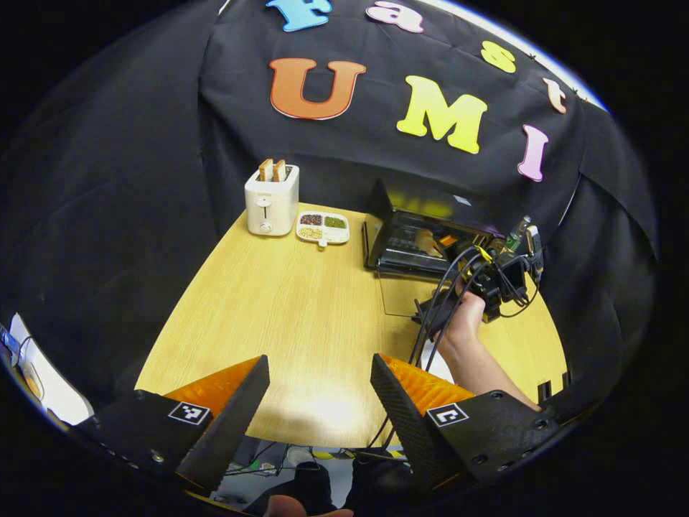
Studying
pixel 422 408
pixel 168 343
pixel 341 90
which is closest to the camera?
pixel 422 408

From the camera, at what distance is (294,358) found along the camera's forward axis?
0.352 m

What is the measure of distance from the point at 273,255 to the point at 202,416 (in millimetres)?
505

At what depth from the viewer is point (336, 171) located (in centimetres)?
77.1

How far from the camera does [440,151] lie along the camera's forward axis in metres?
0.719

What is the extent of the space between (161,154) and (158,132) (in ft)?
0.290

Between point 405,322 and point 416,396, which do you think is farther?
point 405,322

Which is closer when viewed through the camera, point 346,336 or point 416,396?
point 416,396

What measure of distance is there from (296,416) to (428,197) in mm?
614

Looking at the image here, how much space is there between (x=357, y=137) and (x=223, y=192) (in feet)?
1.789

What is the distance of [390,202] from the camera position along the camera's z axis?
478 mm

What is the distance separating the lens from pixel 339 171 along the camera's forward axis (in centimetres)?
77.2

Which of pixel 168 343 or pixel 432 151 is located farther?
pixel 432 151

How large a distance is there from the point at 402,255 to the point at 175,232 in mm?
758

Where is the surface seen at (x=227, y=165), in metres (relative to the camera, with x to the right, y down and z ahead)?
(-0.417, -0.388, 0.690)

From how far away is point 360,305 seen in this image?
486 millimetres

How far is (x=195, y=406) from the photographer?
0.061 metres

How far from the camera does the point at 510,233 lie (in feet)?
2.330

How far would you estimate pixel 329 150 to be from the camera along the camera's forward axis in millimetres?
717

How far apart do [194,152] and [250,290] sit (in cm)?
59.5

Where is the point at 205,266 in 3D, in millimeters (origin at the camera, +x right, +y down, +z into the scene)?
(-316, 18, 455)

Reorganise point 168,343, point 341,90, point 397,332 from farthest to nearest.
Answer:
point 341,90, point 397,332, point 168,343

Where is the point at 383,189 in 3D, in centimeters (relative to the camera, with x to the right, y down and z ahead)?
(9.9, -19.5, 54.1)
